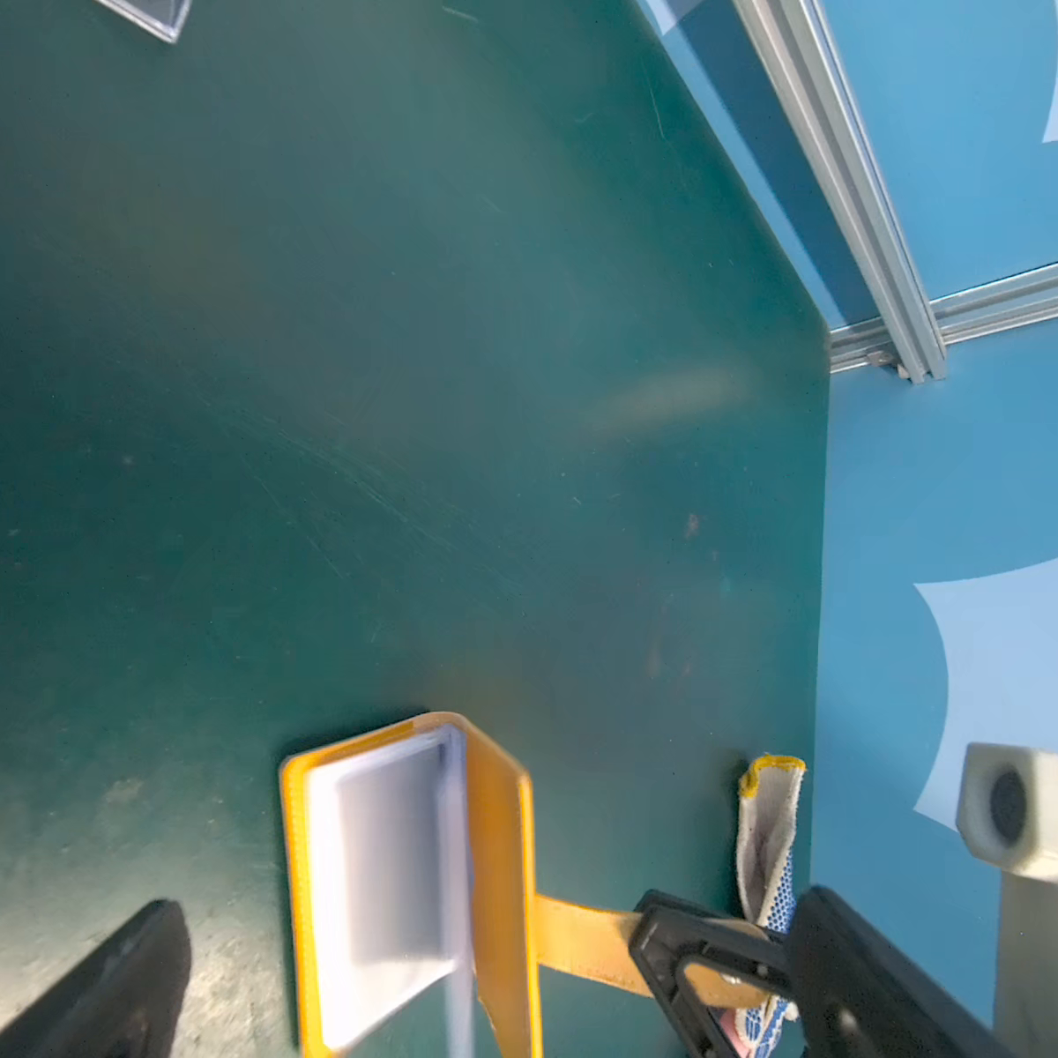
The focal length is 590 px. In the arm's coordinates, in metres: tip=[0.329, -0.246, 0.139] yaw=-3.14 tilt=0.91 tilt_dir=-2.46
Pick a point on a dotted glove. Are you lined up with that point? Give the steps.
Dotted glove: pixel (770, 825)
Spot straight below the gripper: (184, 784)
Error right in the image ~ 0.427 m
Error up in the image ~ -0.102 m
Image right, in the arm's axes = (cos(yaw), sin(yaw)) = (cos(-3.14), sin(-3.14)) = (-1.000, -0.002)
Image up, in the arm's axes = (-sin(yaw), cos(yaw)) = (0.002, -1.000)
Move = error right * image right + error up * image up = 0.427 * (-1.000, -0.002) + (-0.102) * (0.002, -1.000) = (-0.427, 0.101) m
New position = tip + move = (0.329, -0.246) + (-0.427, 0.101) = (-0.098, -0.145) m
Length of the move = sqrt((-0.427)**2 + 0.101**2) = 0.439 m
Lined up (within 0.02 m)? 0.439 >= 0.02, so no
